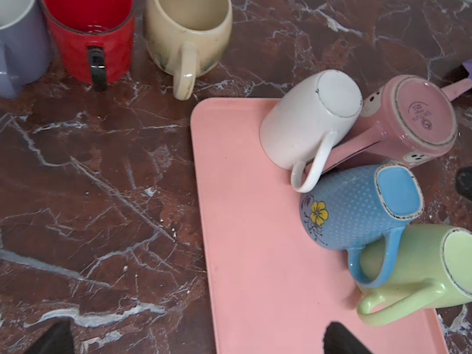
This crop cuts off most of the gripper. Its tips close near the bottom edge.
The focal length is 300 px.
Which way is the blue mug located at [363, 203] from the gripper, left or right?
Pretty sure it's right.
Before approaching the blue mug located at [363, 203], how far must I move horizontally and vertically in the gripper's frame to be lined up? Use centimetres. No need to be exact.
It's 15 cm right and 6 cm down.
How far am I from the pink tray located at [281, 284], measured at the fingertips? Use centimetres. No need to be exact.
My estimate: 26 cm.
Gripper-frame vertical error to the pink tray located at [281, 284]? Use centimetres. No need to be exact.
Move the gripper 16 cm down.
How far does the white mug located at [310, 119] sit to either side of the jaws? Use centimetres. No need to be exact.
Around 11 cm right.
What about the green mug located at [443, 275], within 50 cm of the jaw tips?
yes
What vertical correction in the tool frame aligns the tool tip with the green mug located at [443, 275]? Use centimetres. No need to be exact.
You'd move 10 cm down.
